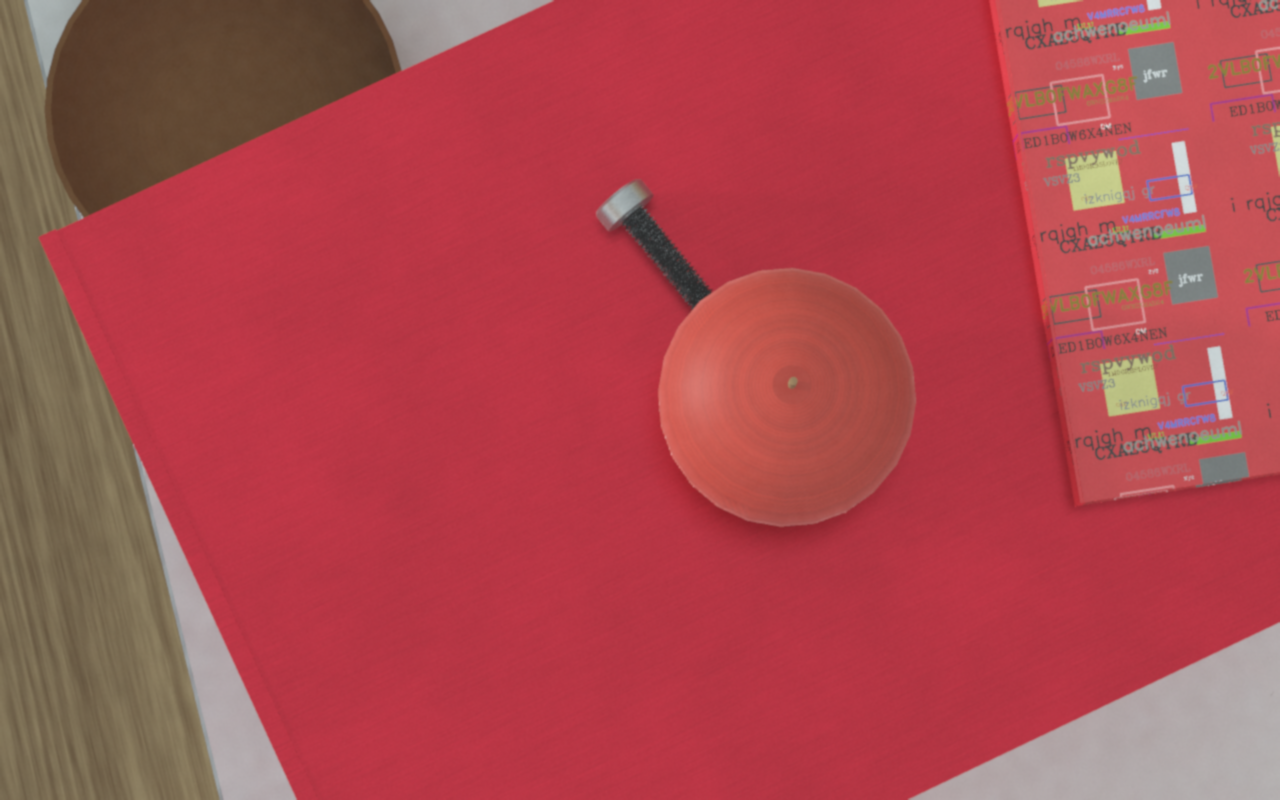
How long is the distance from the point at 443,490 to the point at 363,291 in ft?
0.23

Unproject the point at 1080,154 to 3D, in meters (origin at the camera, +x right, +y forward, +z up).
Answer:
(0.142, 1.142, 0.079)

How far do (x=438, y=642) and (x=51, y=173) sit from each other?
4.967 feet

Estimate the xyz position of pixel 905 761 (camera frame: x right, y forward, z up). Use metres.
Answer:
(0.085, 1.137, -0.116)

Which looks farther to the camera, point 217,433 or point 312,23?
point 312,23

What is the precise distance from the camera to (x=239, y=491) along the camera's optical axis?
3.757ft

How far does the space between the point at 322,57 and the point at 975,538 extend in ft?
2.19

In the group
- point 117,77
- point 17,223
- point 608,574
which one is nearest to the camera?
point 608,574

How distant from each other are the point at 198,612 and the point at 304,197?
0.58 m

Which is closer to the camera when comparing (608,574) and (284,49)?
(608,574)

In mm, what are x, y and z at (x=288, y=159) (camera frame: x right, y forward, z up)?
(-115, 1156, 79)

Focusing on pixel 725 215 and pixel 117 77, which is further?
pixel 117 77

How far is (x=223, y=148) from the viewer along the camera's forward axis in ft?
5.65

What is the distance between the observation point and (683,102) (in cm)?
115.9

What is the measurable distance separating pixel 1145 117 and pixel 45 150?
1570 mm

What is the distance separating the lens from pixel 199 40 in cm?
172.6

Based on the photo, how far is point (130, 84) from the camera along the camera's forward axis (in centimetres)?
171.9

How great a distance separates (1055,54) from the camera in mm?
1145

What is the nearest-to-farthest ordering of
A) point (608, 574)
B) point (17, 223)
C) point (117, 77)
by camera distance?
point (608, 574), point (117, 77), point (17, 223)

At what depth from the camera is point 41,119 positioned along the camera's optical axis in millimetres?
2593

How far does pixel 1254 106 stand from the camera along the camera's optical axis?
1143mm

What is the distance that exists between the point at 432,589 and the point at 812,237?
0.554 ft

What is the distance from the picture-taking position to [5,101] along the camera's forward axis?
259.4 cm
